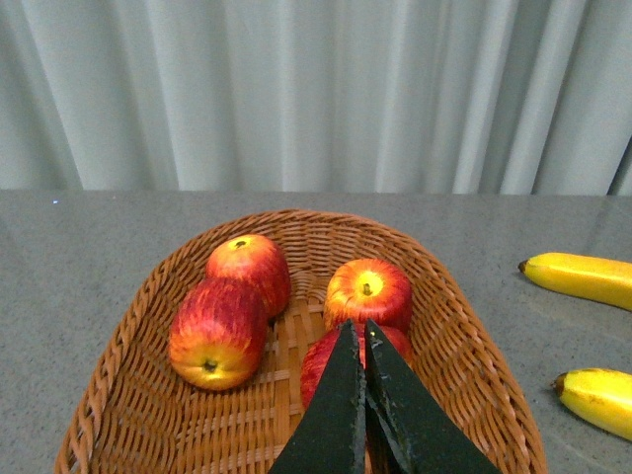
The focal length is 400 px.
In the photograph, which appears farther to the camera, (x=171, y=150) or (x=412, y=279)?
(x=171, y=150)

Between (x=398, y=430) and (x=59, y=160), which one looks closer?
(x=398, y=430)

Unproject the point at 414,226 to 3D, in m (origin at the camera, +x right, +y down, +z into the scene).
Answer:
(0.128, -0.021, 0.513)

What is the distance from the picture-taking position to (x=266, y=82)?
539 mm

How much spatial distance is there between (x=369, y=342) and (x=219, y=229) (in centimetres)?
30.2

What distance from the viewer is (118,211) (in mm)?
550

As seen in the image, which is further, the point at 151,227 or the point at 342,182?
the point at 342,182

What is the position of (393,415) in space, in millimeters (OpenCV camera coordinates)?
(13, 29, 66)

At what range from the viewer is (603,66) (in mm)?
500

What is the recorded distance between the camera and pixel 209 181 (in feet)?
2.000

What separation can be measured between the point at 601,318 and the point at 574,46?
0.351 m

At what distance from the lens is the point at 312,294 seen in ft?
1.204

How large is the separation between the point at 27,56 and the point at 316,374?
2.042ft

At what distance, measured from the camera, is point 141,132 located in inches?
23.72

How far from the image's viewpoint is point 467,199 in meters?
0.583

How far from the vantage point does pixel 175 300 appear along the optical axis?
31.1 cm

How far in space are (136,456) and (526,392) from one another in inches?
10.56

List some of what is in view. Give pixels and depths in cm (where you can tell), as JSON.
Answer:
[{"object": "apple", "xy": [316, 366]}, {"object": "basket", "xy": [464, 337], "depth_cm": 25.7}]
